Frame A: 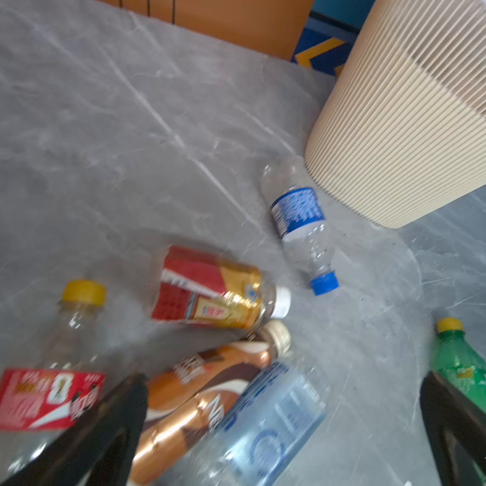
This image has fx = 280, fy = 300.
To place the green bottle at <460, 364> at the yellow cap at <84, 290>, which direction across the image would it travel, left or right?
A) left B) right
A

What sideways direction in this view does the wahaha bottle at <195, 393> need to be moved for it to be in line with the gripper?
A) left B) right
B

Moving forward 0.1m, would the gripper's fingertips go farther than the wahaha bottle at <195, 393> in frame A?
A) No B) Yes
B

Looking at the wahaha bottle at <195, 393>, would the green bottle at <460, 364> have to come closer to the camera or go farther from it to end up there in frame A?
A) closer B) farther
A

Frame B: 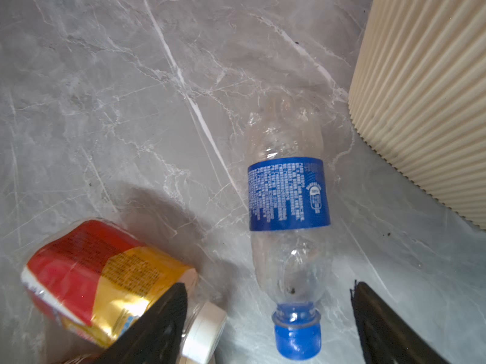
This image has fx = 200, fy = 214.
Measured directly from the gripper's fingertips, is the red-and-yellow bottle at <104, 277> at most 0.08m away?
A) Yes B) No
B

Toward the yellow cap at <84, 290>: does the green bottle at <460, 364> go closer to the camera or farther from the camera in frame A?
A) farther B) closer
B

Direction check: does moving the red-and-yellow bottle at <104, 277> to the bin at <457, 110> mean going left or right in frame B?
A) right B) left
A

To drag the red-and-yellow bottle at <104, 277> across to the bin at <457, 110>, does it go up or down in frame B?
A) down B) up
B

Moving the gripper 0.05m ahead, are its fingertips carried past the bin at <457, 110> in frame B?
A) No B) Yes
B

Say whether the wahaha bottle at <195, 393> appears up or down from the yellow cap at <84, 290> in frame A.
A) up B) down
B

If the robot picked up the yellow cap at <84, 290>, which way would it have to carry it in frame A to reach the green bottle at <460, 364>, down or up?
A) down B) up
A

